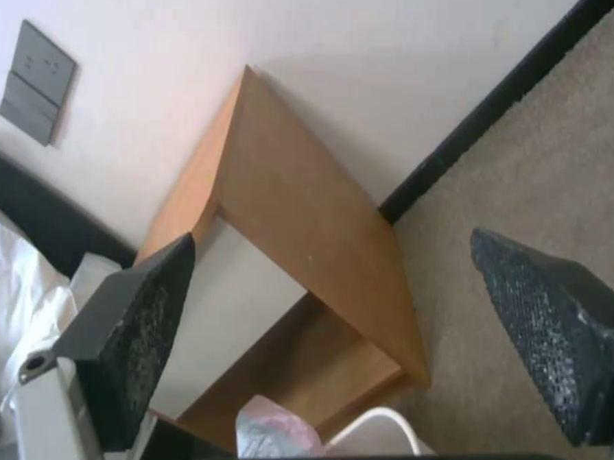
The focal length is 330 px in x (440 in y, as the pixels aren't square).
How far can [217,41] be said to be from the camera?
1.974ft

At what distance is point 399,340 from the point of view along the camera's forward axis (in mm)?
560

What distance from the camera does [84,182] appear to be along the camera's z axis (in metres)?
0.74

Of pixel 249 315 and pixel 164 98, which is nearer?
pixel 249 315

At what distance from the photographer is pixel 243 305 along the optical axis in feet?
1.56

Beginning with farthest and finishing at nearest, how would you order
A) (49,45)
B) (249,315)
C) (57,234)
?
1. (57,234)
2. (49,45)
3. (249,315)

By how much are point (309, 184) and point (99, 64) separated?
42.6 cm

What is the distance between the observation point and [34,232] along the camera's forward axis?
0.71 metres

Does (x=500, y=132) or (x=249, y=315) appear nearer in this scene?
(x=249, y=315)

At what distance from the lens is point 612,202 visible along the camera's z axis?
1.611 feet

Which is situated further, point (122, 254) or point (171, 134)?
point (122, 254)

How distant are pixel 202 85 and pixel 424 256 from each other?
1.710 ft

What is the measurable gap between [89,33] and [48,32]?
0.07 metres

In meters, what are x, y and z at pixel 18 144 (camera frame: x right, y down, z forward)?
(-0.603, -0.133, 0.684)

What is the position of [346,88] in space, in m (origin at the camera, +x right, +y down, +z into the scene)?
(0.078, -0.213, 0.666)

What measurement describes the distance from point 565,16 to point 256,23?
58.0cm

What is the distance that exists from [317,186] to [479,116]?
388 millimetres

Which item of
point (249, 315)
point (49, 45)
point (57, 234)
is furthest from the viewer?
point (57, 234)

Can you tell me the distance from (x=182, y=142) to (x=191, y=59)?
0.459 ft

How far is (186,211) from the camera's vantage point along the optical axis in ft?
1.54

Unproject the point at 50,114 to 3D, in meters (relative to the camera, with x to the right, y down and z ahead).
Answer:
(-0.512, -0.174, 0.654)

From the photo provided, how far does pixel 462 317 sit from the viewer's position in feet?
1.92

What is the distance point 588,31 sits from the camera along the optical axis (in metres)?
0.63
